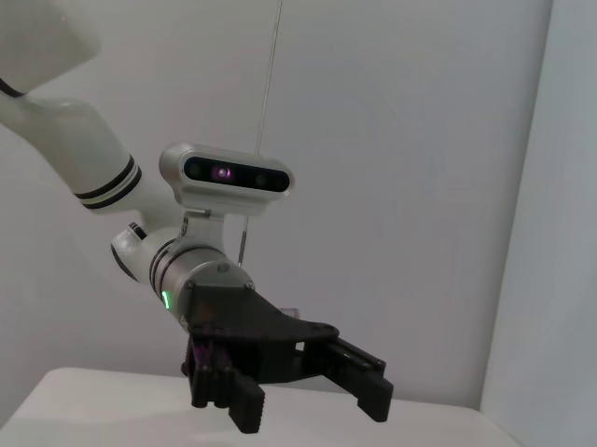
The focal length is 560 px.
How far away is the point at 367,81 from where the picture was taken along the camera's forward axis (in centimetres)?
72.7

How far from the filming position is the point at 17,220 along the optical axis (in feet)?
2.202

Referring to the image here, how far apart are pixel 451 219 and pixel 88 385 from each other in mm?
502

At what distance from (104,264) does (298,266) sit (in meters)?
0.240

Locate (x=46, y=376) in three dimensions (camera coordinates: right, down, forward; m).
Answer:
(-0.298, 0.175, 0.658)

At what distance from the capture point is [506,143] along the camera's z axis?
774mm

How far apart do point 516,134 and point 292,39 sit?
1.082ft

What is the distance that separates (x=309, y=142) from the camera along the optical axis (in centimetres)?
72.2

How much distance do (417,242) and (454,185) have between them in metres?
0.092

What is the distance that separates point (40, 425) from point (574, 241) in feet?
2.014

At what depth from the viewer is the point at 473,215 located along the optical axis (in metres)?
0.775

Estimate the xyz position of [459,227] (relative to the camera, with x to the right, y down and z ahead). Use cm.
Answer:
(21.1, 0.4, 77.3)

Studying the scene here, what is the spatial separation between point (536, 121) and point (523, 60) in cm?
8.3

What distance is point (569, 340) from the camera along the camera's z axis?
66.3 cm

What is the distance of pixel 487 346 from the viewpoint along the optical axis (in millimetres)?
795

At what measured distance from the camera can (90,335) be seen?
2.291ft

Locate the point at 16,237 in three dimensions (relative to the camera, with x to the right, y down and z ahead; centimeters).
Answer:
(-34.0, 1.4, 67.3)

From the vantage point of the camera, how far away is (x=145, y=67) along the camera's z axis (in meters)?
0.678
